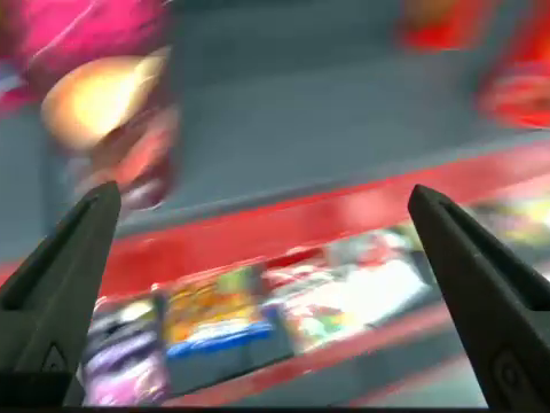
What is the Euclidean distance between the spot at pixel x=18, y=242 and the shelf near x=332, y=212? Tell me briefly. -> 0.203m or so.
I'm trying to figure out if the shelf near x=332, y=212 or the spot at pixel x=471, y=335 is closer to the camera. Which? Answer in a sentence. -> I'd say the spot at pixel x=471, y=335.
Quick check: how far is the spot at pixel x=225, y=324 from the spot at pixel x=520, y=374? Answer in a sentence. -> My estimate is 0.532m.
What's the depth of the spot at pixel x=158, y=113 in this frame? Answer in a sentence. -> The spot at pixel x=158, y=113 sits about 0.195m away.
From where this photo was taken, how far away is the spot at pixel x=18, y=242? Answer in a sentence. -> The depth is 0.211m.
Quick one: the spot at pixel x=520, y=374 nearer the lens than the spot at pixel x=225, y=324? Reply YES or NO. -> YES.
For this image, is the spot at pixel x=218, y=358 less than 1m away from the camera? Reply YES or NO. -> YES.
